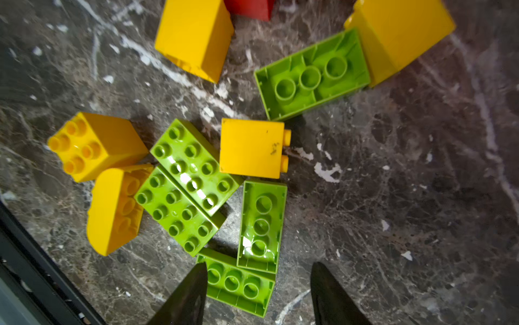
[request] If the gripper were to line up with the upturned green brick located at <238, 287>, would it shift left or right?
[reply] With the gripper as reference, the upturned green brick located at <238, 287> sits to the left.
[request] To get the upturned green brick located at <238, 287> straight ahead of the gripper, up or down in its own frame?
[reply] In the end effector's frame, pointing straight at the upturned green brick located at <238, 287> requires the gripper to move down.
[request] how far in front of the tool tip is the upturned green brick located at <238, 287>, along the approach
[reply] Along the tool axis, the upturned green brick located at <238, 287> sits beyond the tool tip by 2.8 cm.
